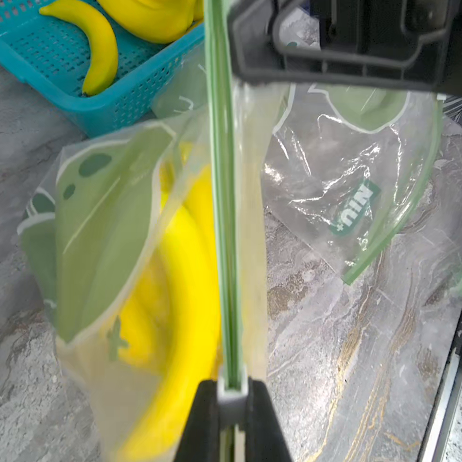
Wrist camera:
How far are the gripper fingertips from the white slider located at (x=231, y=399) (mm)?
approx. 12 millimetres

